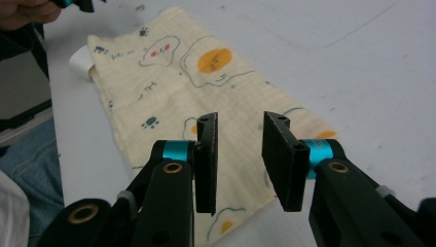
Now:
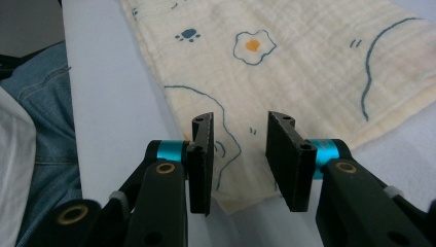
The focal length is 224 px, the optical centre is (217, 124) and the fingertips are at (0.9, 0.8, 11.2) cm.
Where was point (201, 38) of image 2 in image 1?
[159, 124]
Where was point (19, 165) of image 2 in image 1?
[15, 240]
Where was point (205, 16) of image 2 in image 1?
[163, 105]
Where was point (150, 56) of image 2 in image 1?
[122, 142]
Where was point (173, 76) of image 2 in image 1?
[139, 159]
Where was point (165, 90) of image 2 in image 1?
[133, 170]
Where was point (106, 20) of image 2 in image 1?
[88, 110]
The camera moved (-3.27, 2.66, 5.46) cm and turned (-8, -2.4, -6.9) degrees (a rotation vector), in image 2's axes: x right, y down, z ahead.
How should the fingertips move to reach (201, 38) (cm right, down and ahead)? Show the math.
Same point in image 1: (159, 124)
Lens distortion: small
Without the rotation = (159, 124) rotated by (8, 2.4, 6.9) degrees = (171, 86)
Shift in y = 86 − 38 = 48 px
Pixels from centre = 86 − 124 = -38 px
Depth = (focal length × move down − pixels from centre × move ahead) / shift = (224 × 2.66 − (-38) × 5.46) / 48 = (595.84 − (-207.48)) / 48 = 803.32 / 48 = 16.7 cm
Right of the camera = (x − centre x) × depth / focal length = (201 − 217) × 16.7 / 224 = -1.2 cm
Down from the camera = (y − centre y) × depth / focal length = (38 − 124) × 16.7 / 224 = -6.4 cm
From the fingertips = (right, down, depth) − fingertips = (-1.2, -6.4, 16.7) − (0.9, 0.8, 11.2) = (-2.1, -7.2, 5.5) cm
Between the fingers? no
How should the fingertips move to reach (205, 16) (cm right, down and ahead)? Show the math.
Same point in image 1: (163, 105)
Lens distortion: small
Without the rotation = (163, 105) rotated by (8, 2.4, 6.9) degrees = (176, 67)
Shift in y = 67 − 16 = 51 px
Pixels from centre = 67 − 124 = -57 px
Depth = (focal length × move down − pixels from centre × move ahead) / shift = (224 × 2.66 − (-57) × 5.46) / 51 = (595.84 − (-311.22)) / 51 = 907.06 / 51 = 17.8 cm
Right of the camera = (x − centre x) × depth / focal length = (205 − 217) × 17.8 / 224 = -1.0 cm
Down from the camera = (y − centre y) × depth / focal length = (16 − 124) × 17.8 / 224 = -8.6 cm
From the fingertips = (right, down, depth) − fingertips = (-1.0, -8.6, 17.8) − (0.9, 0.8, 11.2) = (-1.9, -9.4, 6.6) cm
Between the fingers? no
